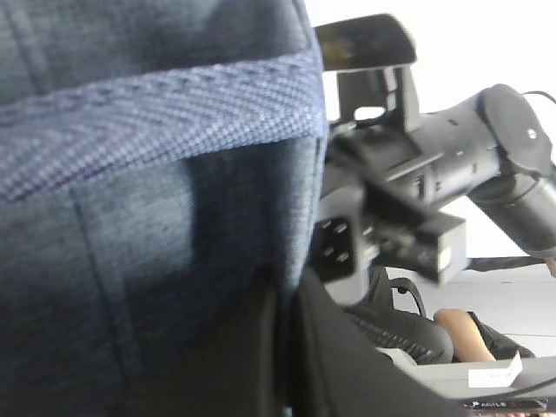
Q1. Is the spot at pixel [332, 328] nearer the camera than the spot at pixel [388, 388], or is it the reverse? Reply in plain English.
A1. That would be the spot at pixel [388, 388].

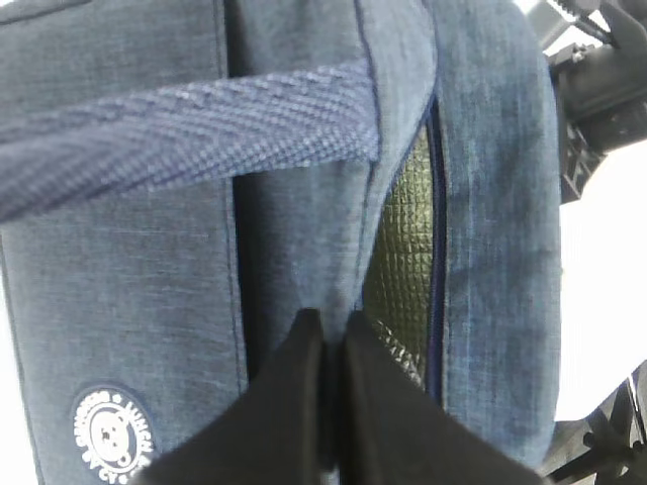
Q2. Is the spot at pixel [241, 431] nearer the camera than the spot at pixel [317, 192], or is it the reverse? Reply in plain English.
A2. That would be the spot at pixel [241, 431].

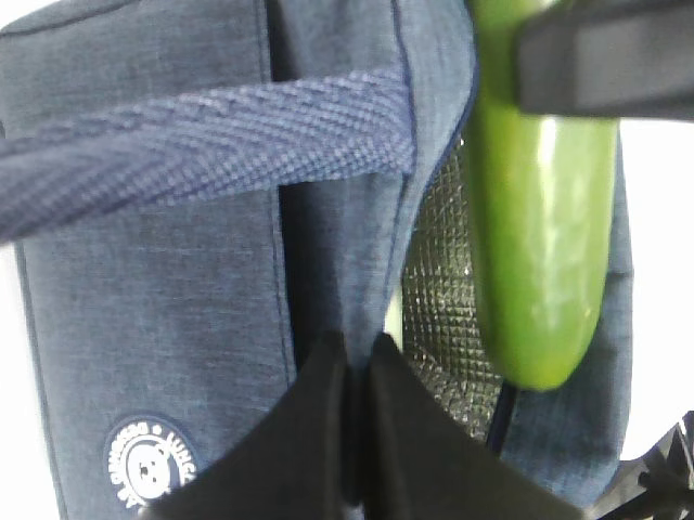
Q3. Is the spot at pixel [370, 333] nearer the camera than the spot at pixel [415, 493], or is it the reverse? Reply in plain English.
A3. That would be the spot at pixel [415, 493].

